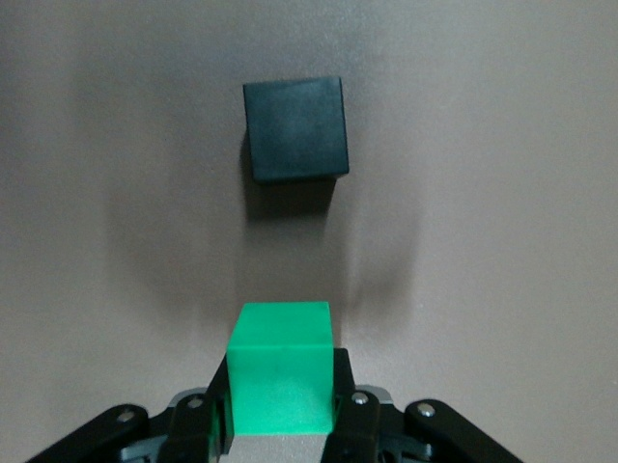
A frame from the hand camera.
What's the range from the camera to point (451, 60)? Tell me briefly.
=> About 171 mm.
I'm trying to tell which is farther from the camera, point (332, 174) or point (39, 301). Tell me briefly.
=> Point (39, 301) is deeper.
Is the camera more than 60 mm away from point (246, 325)? Write 1 for yes and 0 for no.
=> 1
Is point (507, 215) farther from the camera than point (402, 432), or is it the other way around? Tell me briefly.
=> That would be point (507, 215).
How far off is point (588, 392) from whoever took this picture? Tell me briefly.
=> Close to 186 mm.
What's the spatial distance between point (332, 174) and point (451, 60)? Tell me briefly.
=> approx 90 mm
